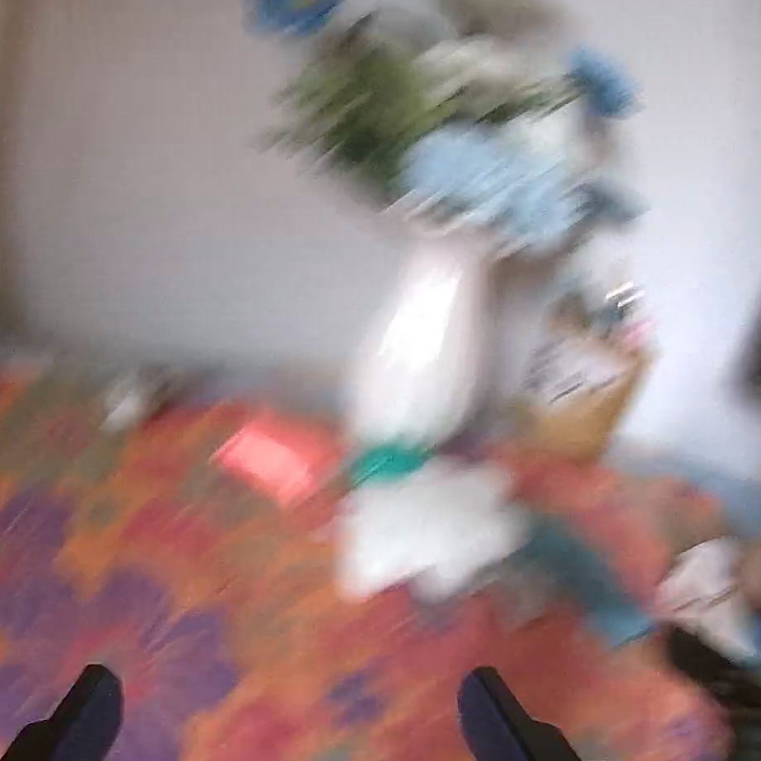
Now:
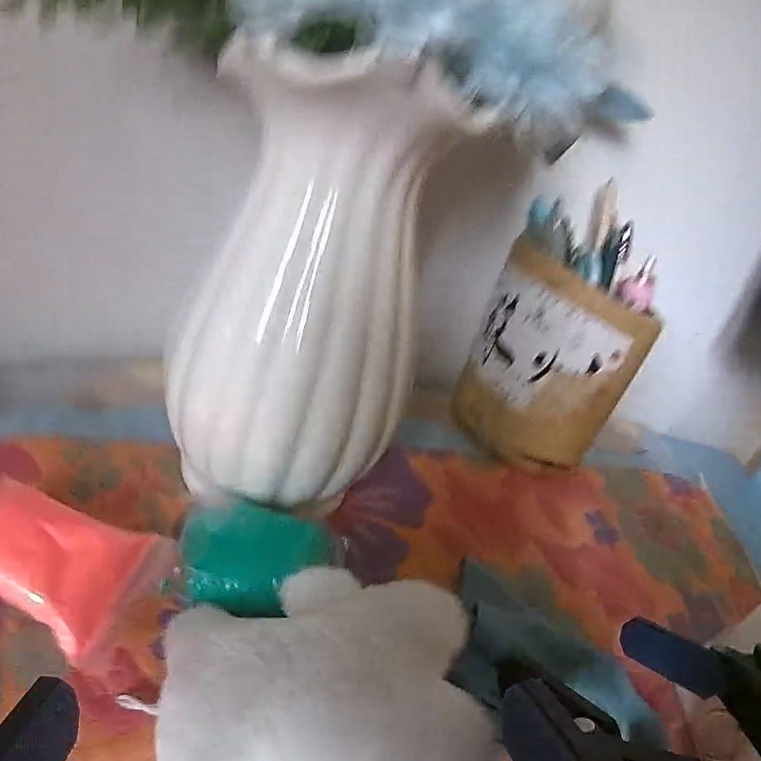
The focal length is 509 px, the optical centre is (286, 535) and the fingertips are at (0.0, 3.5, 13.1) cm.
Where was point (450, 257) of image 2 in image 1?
[511, 313]
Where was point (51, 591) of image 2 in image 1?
[272, 476]
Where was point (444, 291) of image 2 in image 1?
[507, 331]
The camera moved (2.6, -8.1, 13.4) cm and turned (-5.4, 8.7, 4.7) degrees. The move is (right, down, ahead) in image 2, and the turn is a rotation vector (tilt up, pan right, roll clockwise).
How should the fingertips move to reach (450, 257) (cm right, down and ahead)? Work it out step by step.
Same point in image 1: (511, 313)
Lens distortion: too large to triangulate
Depth ≈ 25.0 cm
Right of the camera ≈ 9.5 cm
Down from the camera ≈ -16.0 cm
Offset = (right, down, depth) − fingertips = (9.5, -16.0, 25.0) − (0.0, 3.5, 13.1) = (9.5, -19.5, 11.9) cm
Between the fingers? no
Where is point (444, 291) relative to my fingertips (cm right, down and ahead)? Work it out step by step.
Same point in image 1: (507, 331)
Lens distortion: too large to triangulate
Depth ≈ 26.8 cm
Right of the camera ≈ 9.4 cm
Down from the camera ≈ -14.5 cm
Offset = (right, down, depth) − fingertips = (9.4, -14.5, 26.8) − (0.0, 3.5, 13.1) = (9.4, -18.0, 13.7) cm
Between the fingers? no
